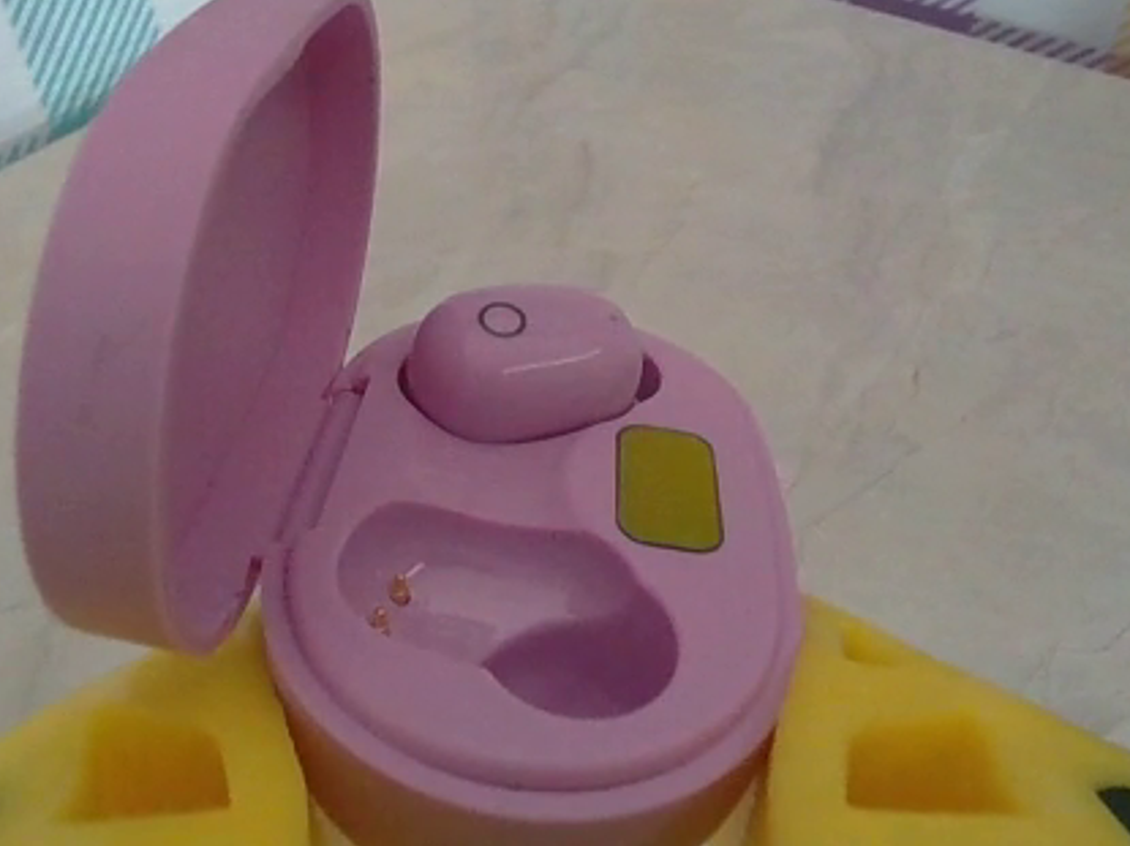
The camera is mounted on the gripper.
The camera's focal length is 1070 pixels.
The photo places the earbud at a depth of nine centimetres.
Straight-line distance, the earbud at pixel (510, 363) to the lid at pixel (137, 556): four centimetres.
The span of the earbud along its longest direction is two centimetres.
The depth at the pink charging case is eight centimetres.
